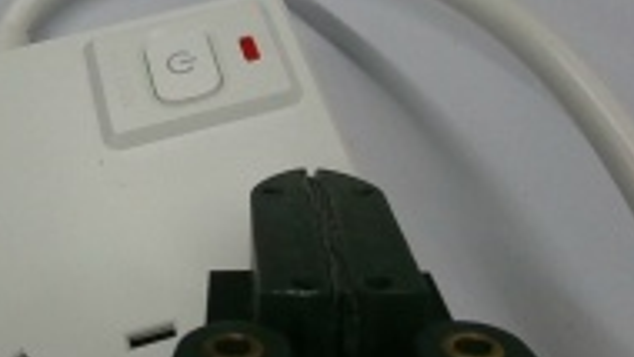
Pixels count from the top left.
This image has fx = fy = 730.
Tell me the distance from the camera to pixel x=78, y=355. Spell it out.

Four inches

If you measured straight from pixel x=78, y=355 to the power switch at x=181, y=71 with a ruler, what would you get? Spell it out.

Two inches

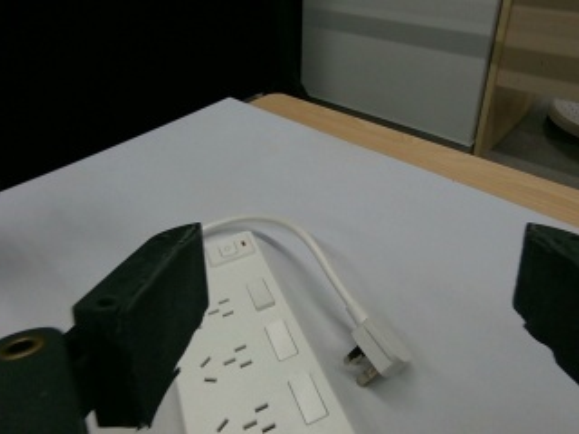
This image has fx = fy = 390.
Tell me the distance from the camera to pixel x=272, y=360. Spell it out.

Ten inches

If you measured straight from the plug at x=380, y=349 to pixel x=283, y=263 with a ruler, what would you get? Spell it out.

Five inches

